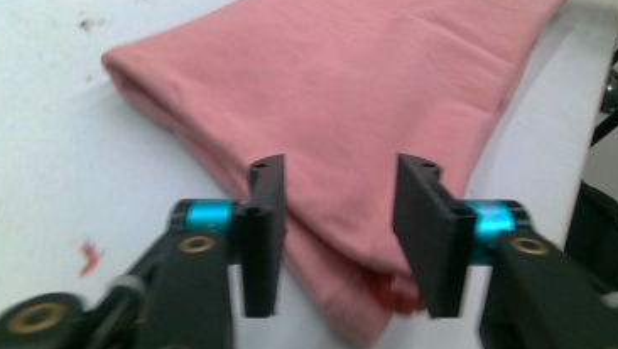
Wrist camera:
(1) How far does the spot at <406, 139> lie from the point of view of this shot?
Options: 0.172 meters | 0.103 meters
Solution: 0.172 meters
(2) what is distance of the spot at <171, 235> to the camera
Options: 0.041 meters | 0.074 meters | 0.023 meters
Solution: 0.074 meters
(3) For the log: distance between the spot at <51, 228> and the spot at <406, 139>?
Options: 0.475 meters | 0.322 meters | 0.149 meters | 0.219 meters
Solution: 0.149 meters
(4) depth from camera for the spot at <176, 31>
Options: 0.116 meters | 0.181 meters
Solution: 0.181 meters
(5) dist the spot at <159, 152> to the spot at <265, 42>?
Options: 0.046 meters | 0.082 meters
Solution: 0.082 meters
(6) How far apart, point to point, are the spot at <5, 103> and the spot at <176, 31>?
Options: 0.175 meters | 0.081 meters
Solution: 0.081 meters
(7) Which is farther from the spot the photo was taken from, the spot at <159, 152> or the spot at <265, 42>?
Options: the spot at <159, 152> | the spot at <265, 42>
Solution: the spot at <265, 42>
